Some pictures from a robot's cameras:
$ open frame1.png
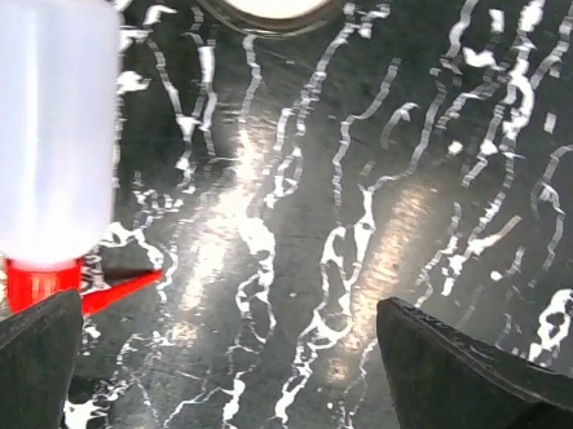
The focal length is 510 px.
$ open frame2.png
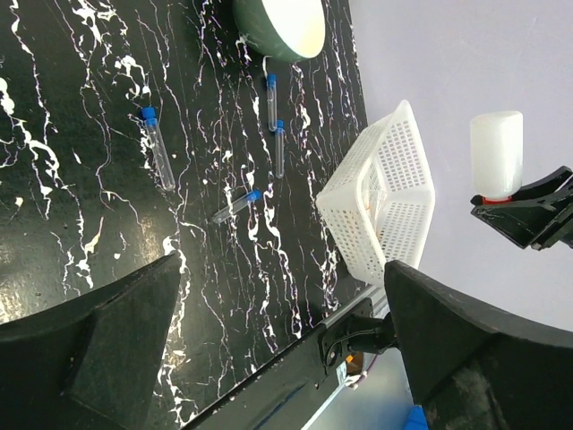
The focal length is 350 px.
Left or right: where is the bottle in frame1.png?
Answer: left
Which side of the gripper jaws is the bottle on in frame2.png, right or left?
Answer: right
